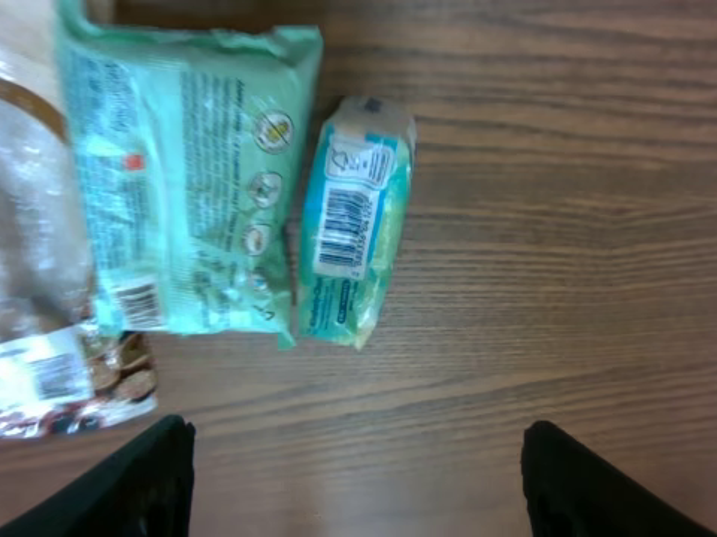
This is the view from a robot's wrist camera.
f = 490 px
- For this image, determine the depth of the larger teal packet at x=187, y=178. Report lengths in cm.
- approximately 15.5 cm
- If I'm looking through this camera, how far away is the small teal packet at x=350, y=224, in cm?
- approximately 14.4 cm
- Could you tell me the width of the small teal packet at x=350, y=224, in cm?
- approximately 3.0 cm
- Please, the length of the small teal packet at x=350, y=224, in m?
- approximately 0.079 m
